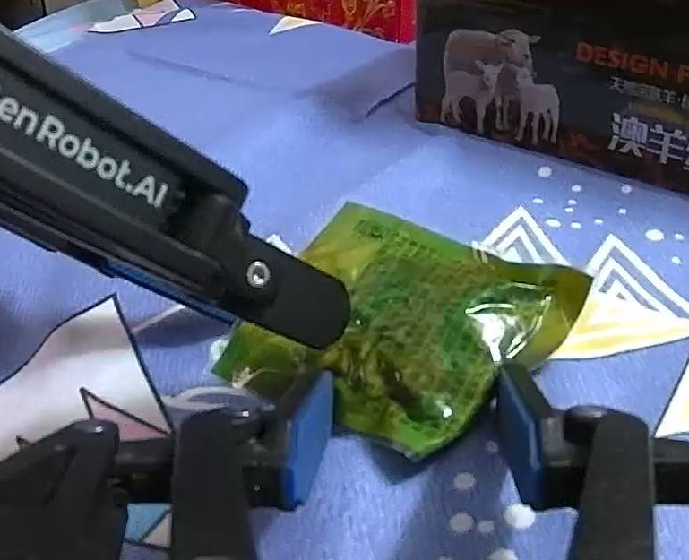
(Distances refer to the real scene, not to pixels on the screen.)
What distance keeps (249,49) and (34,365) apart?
0.274 meters

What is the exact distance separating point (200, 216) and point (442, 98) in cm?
19.9

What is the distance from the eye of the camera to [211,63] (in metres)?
0.379

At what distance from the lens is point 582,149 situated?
0.259m

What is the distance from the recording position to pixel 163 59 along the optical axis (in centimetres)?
39.7

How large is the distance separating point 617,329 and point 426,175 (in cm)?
10.4

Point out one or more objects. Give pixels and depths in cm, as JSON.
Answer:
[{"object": "black tin box", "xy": [642, 90], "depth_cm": 22.9}]

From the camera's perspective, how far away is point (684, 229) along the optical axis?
0.698ft

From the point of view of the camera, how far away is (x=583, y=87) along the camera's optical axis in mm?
245

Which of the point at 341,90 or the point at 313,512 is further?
the point at 341,90

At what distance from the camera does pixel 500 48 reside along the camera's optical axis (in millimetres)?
261

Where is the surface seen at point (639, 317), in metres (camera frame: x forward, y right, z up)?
(0.182, 0.086, -0.012)

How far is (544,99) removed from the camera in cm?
25.9

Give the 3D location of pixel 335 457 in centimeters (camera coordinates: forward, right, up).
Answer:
(15.1, -0.3, -4.1)

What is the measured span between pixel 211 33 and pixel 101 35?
103mm

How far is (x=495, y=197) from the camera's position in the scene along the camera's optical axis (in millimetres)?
239

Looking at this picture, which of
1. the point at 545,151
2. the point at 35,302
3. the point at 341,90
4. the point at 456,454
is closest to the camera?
the point at 456,454

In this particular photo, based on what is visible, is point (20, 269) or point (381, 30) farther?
point (381, 30)
